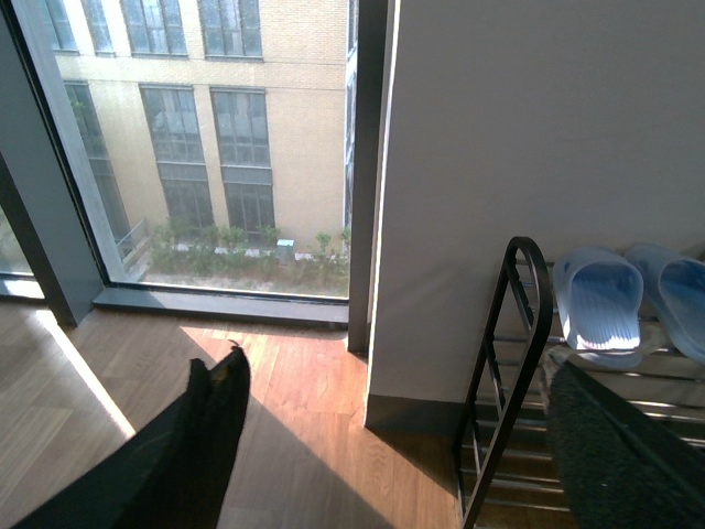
Question: Estimate the distance from the camera to pixel 109,154. No need to be exact.
Answer: The distance between the lens and pixel 109,154 is 1.05m.

Question: whats closer to the camera pixel 571,144 or pixel 176,317
Answer: Comparing pixel 571,144 with pixel 176,317, the nearer to the camera is pixel 571,144.

Question: Quick one: depth of pixel 295,347? No need to be exact.
Answer: Pixel 295,347 appears at a camera distance of 1.16m.

Question: Does pixel 497,148 or pixel 376,482 sit farther from the camera?
Answer: Of pixel 497,148 and pixel 376,482, the more distant from the viewpoint is pixel 376,482.

